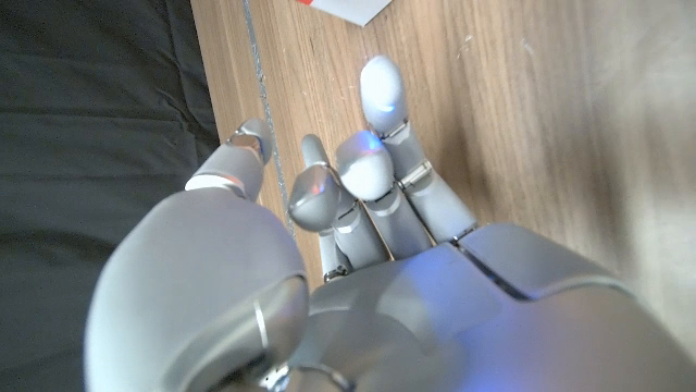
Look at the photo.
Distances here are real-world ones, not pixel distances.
dist point (277, 46) to point (320, 100): 11.1 cm
point (337, 63)/point (178, 156) farther from lens: Point (178, 156)
depth at point (320, 100): 27.5 cm
range to point (277, 46): 31.9 cm
point (145, 108) range from camera: 50.4 cm
estimated 3D distance, point (337, 63) to point (505, 210): 19.4 cm
